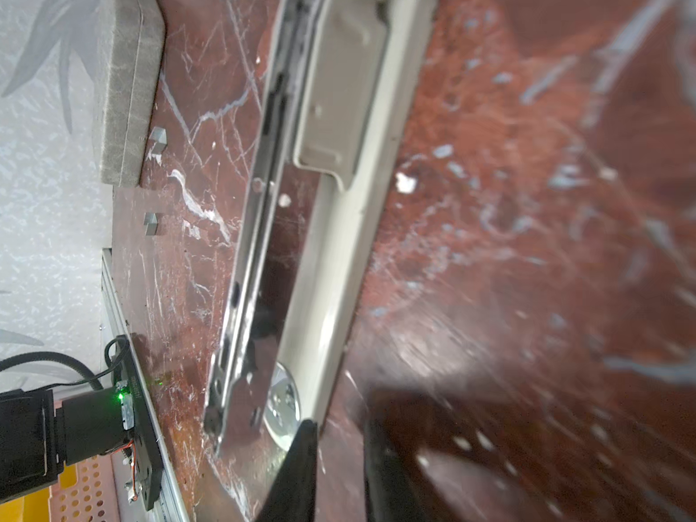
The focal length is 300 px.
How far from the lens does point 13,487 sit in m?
0.244

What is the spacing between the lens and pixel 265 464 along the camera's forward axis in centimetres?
14.7

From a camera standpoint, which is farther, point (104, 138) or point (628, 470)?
point (104, 138)

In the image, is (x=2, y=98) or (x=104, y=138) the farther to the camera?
(x=2, y=98)

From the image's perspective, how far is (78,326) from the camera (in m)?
0.564

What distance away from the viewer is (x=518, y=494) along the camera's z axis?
6.9cm

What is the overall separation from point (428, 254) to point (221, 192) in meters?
0.134

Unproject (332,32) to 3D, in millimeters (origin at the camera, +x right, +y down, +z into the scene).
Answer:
(-4, -49, 69)

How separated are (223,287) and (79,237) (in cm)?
51.8

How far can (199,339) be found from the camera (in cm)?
20.5

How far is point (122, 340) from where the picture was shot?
38.5 centimetres

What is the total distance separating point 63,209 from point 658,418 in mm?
676

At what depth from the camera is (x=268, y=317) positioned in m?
0.090

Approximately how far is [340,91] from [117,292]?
510mm

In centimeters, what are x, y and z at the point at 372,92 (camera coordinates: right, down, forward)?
(0.6, -4.2, 8.1)

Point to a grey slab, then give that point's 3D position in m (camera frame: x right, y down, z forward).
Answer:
(128, 84), at (-0.180, -0.135, 0.239)

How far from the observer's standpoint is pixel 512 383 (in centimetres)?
6.9
